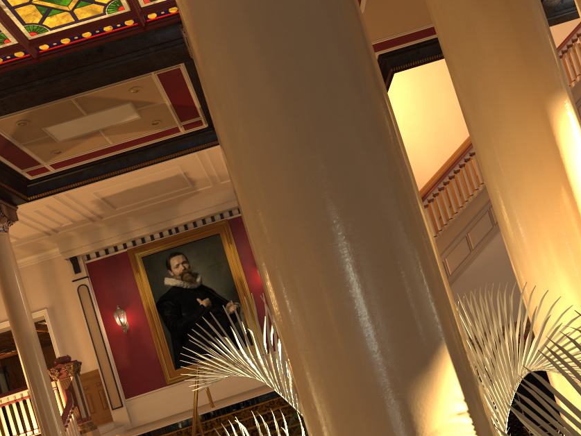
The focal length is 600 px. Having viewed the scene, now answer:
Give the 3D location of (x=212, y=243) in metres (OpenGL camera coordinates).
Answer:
(-1.89, -0.64, -14.99)

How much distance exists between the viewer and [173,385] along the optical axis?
14258mm

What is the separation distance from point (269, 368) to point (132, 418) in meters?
13.7

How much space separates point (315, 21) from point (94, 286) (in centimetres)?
1463

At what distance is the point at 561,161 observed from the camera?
76.2 inches

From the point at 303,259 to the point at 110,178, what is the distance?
37.5 feet

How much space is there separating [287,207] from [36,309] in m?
15.4

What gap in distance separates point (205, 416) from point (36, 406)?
9.09 ft

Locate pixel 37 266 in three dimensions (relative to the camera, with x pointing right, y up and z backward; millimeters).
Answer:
(-6194, -1217, -15194)

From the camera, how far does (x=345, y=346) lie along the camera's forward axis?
1022 mm

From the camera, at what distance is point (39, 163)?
33.2ft

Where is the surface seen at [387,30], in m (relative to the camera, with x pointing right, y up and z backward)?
(1.42, 2.74, -9.46)

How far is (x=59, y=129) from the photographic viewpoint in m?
9.24

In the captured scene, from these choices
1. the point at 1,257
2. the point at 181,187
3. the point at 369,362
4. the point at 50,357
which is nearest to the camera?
the point at 369,362

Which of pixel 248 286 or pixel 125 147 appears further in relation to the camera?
pixel 248 286

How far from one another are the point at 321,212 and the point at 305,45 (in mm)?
299

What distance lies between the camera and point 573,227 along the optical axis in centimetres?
189

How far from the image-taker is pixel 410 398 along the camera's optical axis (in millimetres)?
988

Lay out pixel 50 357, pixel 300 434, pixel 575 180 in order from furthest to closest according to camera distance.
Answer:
pixel 50 357, pixel 300 434, pixel 575 180

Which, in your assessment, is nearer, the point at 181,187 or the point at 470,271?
the point at 470,271

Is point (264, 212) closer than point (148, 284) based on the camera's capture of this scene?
Yes

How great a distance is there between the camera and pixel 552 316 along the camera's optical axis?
191 centimetres

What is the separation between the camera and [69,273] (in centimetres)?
1514
